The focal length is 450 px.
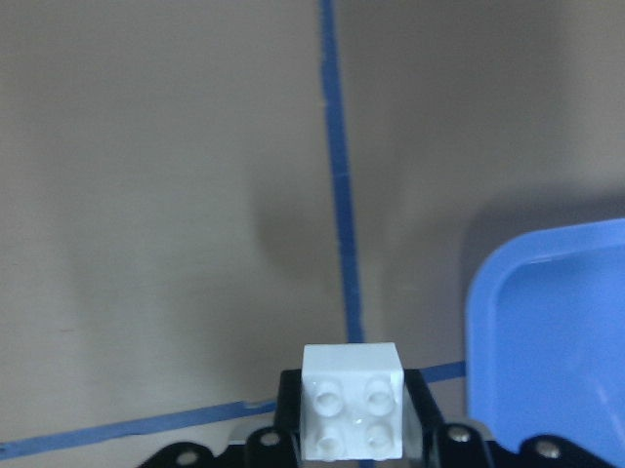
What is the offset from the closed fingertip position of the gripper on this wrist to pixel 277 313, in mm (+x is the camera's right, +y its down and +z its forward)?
(-33, -15, 87)

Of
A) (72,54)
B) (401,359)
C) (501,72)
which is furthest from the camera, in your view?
(401,359)

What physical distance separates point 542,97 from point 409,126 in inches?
2.92

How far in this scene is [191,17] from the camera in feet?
0.715

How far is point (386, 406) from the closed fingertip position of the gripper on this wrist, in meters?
0.021

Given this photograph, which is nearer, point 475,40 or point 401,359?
point 475,40

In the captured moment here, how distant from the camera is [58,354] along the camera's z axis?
0.239m

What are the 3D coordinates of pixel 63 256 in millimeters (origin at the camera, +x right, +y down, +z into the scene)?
(-128, 11, 231)

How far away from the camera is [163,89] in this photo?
0.222 meters

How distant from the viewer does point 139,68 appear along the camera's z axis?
0.720 feet

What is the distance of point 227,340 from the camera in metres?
0.248

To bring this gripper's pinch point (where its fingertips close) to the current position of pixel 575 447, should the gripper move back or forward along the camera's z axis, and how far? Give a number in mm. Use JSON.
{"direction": "back", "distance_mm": 55}

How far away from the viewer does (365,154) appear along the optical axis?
238 mm

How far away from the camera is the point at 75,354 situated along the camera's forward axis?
0.788 ft

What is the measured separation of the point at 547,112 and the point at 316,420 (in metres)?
0.203

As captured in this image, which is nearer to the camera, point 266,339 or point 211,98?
point 211,98

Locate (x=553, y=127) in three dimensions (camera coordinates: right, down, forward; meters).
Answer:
(0.129, -0.059, 0.246)

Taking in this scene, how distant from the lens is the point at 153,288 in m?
0.239

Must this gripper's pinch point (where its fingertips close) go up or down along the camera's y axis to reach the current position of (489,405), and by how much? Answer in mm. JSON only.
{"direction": "down", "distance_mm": 43}

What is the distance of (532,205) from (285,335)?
155 mm

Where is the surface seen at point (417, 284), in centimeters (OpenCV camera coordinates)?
(5.7, 2.7, 25.2)

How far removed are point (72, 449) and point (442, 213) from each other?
24.2cm

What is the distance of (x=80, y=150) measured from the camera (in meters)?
0.223

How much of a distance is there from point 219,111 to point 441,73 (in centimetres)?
11.6

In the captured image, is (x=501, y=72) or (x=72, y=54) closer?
(x=72, y=54)

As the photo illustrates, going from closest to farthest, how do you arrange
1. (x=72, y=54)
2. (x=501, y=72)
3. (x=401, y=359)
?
(x=72, y=54) < (x=501, y=72) < (x=401, y=359)

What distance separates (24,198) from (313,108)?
0.495ft
